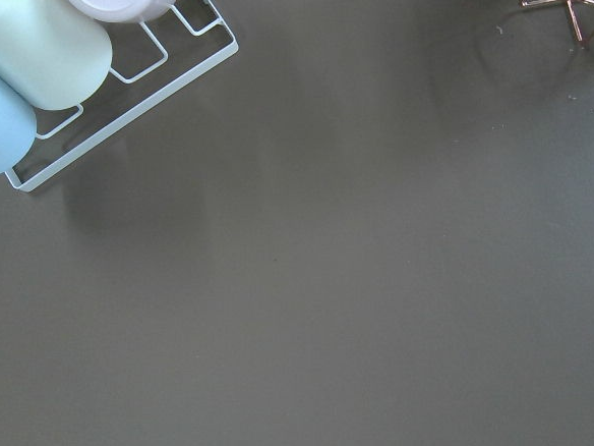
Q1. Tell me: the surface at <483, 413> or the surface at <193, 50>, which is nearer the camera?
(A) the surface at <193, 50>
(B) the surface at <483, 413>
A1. B

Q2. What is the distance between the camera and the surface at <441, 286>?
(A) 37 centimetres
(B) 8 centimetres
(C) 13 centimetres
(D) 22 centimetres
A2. A

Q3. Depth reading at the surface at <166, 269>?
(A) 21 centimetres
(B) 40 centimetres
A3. B

